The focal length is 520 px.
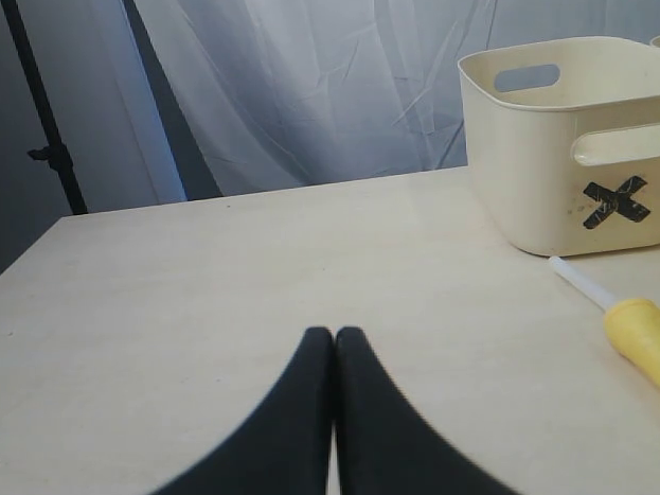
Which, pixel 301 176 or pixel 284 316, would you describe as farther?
pixel 301 176

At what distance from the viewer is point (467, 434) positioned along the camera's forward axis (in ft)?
1.08

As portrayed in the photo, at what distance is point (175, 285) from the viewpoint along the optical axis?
529mm

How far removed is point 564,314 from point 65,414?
383 millimetres

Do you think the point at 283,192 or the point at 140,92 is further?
the point at 140,92

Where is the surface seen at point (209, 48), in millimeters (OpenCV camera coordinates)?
(-191, -315, 817)

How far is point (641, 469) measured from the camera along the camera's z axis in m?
0.29

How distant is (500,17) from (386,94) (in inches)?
7.44

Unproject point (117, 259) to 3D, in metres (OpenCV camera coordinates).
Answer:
(-0.242, 0.013, 0.598)

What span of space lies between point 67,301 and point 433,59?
1.886ft

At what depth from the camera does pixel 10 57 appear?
0.84 metres

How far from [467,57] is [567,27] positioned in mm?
242

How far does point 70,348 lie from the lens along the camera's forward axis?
1.529 ft

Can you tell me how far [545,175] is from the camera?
42.6 cm

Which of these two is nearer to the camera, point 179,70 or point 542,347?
point 542,347

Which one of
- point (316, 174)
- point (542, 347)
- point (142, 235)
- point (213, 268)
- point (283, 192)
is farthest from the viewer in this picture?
point (316, 174)

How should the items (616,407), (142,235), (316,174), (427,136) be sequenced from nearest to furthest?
(616,407) → (142,235) → (427,136) → (316,174)

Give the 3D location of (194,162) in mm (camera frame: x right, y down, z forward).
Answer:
(-252, -158, 964)

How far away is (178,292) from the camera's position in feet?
1.70

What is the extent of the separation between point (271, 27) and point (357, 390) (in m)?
0.78

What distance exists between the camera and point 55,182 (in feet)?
3.07

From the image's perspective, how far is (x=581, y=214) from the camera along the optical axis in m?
0.44

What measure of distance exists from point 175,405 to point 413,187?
38.8 cm
